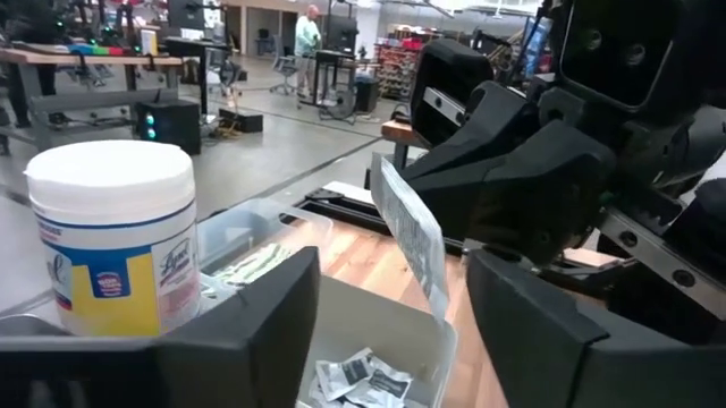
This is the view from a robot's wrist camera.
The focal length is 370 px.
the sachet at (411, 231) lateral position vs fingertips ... Right 0.3 cm
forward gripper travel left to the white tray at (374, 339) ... 21.8 cm
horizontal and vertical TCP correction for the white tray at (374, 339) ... Left 0.1 cm and down 20.6 cm
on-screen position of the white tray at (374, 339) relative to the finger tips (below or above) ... Below
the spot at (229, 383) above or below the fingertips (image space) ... Below
